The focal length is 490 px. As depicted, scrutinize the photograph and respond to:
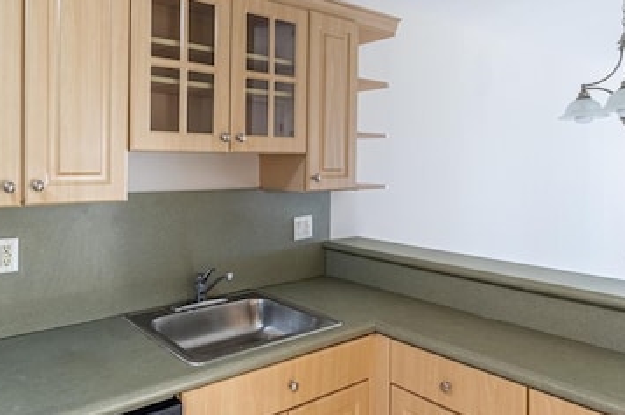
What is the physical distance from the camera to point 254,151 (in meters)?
1.83

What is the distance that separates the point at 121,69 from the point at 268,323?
3.86 feet

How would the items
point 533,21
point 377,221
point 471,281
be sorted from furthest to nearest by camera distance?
point 533,21 → point 377,221 → point 471,281

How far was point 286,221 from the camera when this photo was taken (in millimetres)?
2313

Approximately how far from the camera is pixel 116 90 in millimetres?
1432

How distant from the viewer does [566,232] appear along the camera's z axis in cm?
459

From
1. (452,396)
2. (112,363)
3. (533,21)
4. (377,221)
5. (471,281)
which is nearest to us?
(112,363)

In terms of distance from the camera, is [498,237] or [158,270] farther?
[498,237]

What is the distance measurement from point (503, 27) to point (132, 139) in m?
2.94

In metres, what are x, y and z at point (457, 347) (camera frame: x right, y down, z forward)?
(0.44, 0.43, 1.63)

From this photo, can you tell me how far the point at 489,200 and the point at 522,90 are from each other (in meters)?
0.97

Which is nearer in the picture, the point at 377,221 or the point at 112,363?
the point at 112,363

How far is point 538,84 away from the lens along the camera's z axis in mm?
4139

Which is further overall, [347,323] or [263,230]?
[263,230]

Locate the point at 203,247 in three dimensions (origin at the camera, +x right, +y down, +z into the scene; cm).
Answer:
(-46, 16, 201)

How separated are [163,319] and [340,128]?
107 cm

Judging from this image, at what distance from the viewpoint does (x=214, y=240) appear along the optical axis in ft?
6.70

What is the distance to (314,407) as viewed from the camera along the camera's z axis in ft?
5.39

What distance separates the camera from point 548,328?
6.00 ft

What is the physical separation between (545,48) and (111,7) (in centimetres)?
372

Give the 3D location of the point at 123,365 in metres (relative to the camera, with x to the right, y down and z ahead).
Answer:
(-0.54, 0.44, 1.37)

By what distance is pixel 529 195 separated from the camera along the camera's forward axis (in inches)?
160

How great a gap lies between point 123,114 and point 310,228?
1.20 metres
